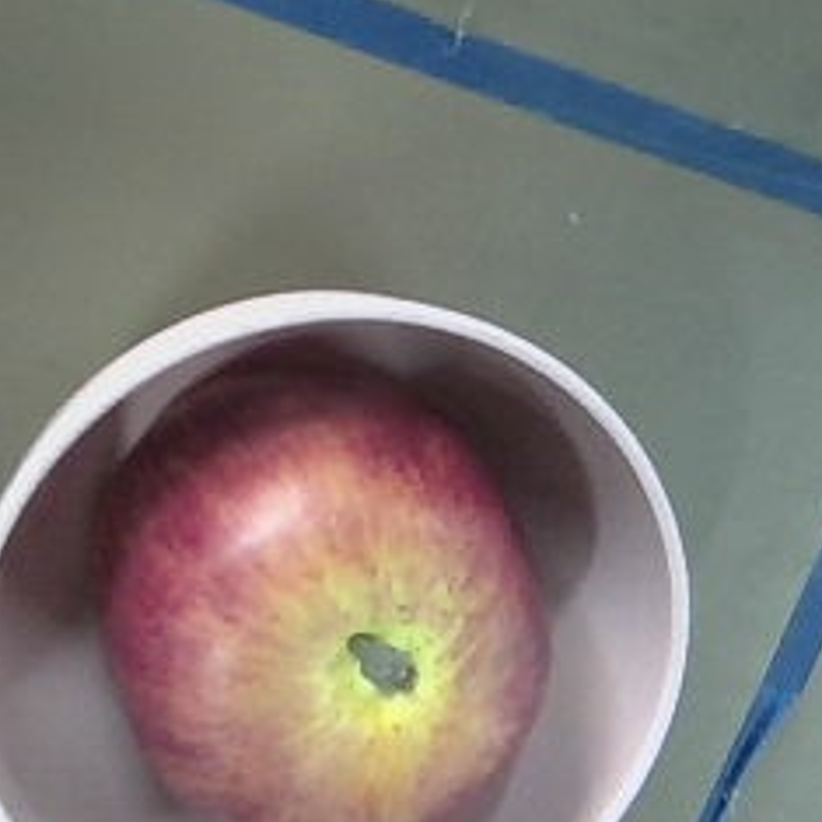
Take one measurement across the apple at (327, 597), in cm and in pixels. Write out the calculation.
True size ≈ 6.7 cm
Edges: (117, 681), (513, 523)
Apparent size = √((513 − 117)² + (681 − 523)²) = 426 px
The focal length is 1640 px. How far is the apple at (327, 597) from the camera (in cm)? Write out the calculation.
Depth = focal length × true size / apparent size = 1640 × 6.7 / 426 = 25.8 cm
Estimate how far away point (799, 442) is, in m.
0.325
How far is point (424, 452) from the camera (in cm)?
25.8
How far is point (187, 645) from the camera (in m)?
0.249
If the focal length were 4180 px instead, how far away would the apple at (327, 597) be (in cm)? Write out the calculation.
Depth = focal length × true size / apparent size = 4180 × 6.7 / 426 = 65.7 cm
